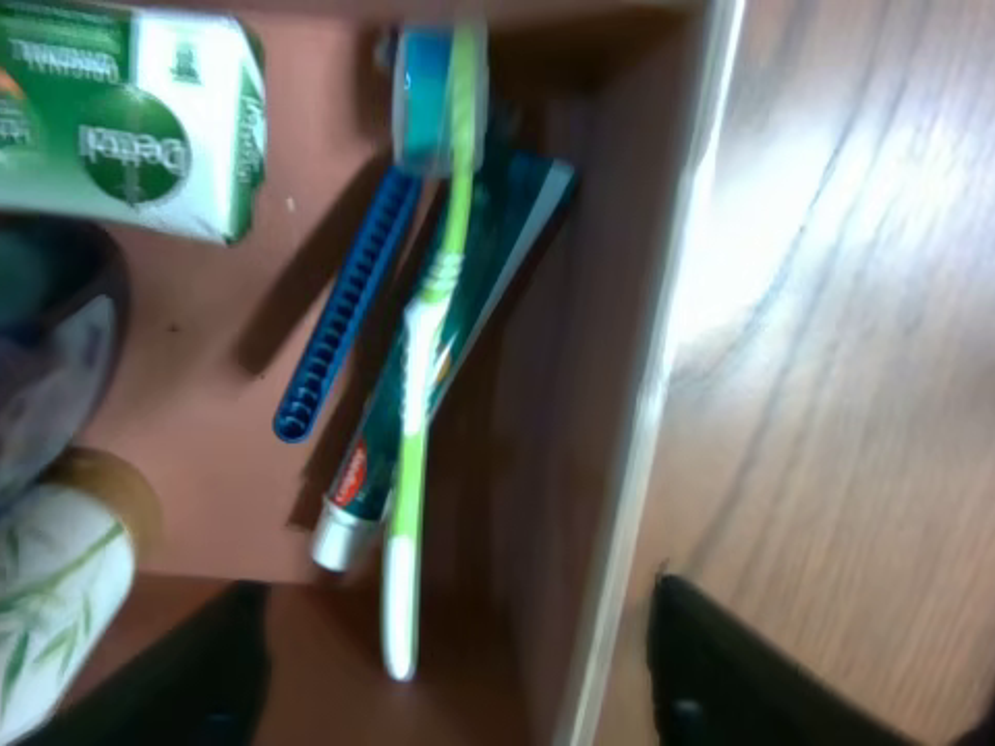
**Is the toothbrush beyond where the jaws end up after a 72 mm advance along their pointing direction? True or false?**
true

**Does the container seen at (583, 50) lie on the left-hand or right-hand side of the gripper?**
right

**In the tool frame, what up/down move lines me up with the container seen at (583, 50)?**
up by 71 mm

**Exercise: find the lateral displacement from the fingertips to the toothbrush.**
left by 4 mm

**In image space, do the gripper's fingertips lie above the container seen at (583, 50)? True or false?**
false

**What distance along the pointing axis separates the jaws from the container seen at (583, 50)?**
137 mm

